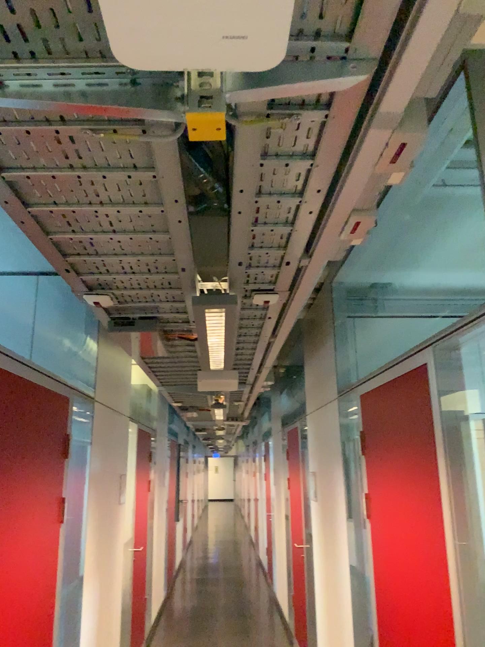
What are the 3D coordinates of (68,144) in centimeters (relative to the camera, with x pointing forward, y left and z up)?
(99, 32, 32)

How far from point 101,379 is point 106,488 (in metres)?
0.70

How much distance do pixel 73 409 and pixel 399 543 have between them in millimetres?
1644

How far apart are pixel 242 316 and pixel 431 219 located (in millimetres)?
2012

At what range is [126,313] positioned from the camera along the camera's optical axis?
2.04 m

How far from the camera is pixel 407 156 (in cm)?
101

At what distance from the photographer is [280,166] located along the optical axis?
109 cm

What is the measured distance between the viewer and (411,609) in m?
2.04

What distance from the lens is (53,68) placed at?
2.62 ft

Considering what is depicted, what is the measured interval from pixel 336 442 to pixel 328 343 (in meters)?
0.65

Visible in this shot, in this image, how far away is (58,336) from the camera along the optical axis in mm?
3396

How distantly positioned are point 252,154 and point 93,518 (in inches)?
106

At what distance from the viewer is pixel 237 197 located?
1.20 metres

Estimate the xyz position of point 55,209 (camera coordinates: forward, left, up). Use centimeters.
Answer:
(123, 42, 24)

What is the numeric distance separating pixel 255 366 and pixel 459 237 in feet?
5.46

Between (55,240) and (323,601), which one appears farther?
(323,601)

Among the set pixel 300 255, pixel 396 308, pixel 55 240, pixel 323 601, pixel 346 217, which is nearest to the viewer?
pixel 346 217

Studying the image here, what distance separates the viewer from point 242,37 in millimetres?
639

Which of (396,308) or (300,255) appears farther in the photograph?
(396,308)

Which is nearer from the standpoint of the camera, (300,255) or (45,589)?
(300,255)

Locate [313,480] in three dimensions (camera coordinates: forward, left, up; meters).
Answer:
(4.04, -0.54, -1.23)

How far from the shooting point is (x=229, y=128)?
101 cm

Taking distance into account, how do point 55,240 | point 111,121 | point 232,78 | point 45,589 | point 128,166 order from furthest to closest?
point 45,589 → point 55,240 → point 128,166 → point 111,121 → point 232,78
